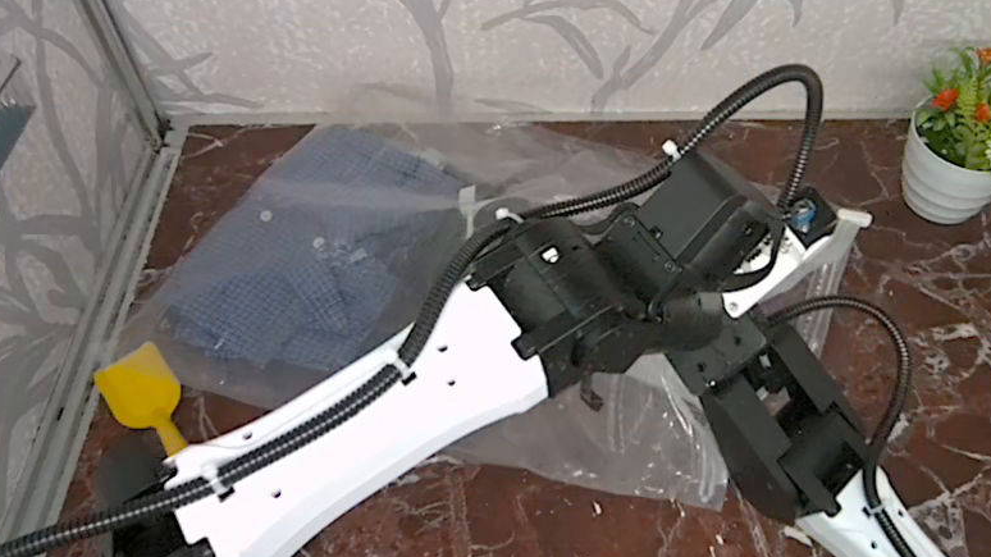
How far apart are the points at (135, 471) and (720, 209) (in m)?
0.313
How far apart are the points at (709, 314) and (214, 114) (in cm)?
89.8
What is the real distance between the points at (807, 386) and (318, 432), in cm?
40.0
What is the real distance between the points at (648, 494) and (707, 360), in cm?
16.4
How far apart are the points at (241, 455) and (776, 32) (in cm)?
91.3
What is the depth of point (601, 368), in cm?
49.0
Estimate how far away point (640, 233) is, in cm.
52.2
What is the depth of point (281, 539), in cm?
43.6
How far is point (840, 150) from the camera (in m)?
1.202
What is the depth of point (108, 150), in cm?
118.7
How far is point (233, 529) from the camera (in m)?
0.423
